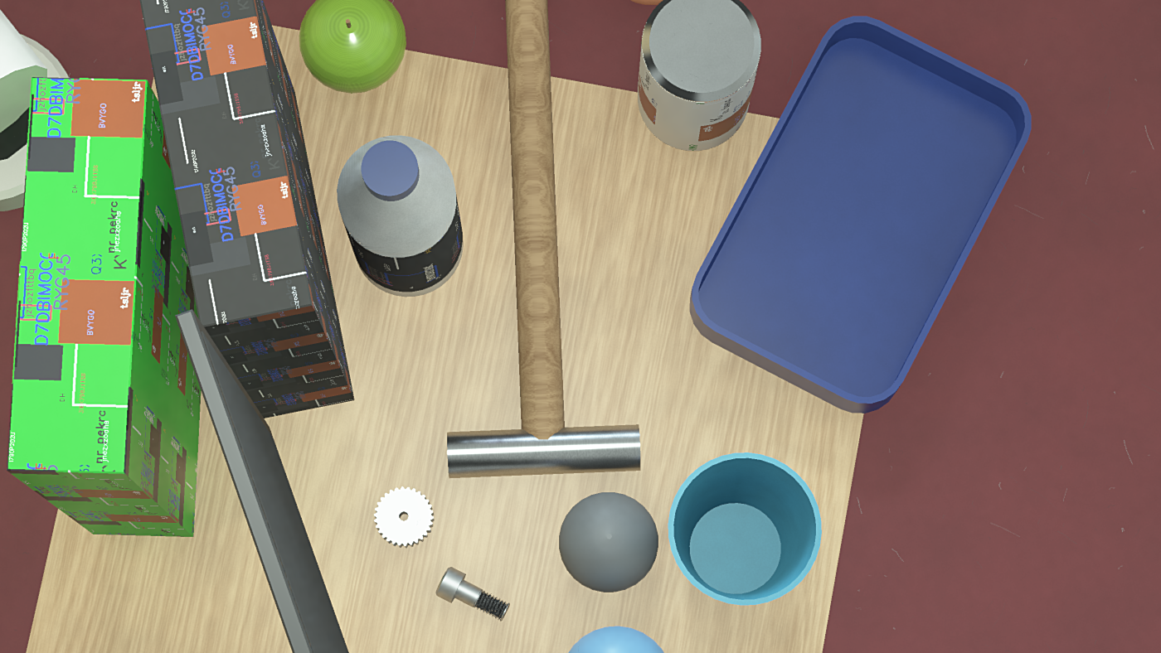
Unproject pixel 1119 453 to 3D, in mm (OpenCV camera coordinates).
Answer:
(312, 74, 1750)

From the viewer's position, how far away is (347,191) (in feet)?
5.34

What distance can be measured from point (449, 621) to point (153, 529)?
0.18 metres

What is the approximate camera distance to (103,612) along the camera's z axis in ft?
5.68

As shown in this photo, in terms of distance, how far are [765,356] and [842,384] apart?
5.9 cm

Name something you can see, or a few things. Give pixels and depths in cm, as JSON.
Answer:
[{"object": "gear", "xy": [400, 507], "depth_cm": 172.9}, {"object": "cup", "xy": [745, 529], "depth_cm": 173.6}]

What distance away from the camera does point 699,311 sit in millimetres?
1727

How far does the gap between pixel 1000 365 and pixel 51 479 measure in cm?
57.2

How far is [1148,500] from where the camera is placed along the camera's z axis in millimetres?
1745

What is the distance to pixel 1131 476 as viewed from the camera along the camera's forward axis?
1747 mm

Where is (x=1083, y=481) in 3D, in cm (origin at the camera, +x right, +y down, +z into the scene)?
(29.1, 9.0, 174.7)

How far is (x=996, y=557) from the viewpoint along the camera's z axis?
173.8 centimetres

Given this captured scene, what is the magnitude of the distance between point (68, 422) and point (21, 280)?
7.5 cm

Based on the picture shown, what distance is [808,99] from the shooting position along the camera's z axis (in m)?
1.78

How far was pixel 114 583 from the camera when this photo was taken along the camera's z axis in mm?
1734
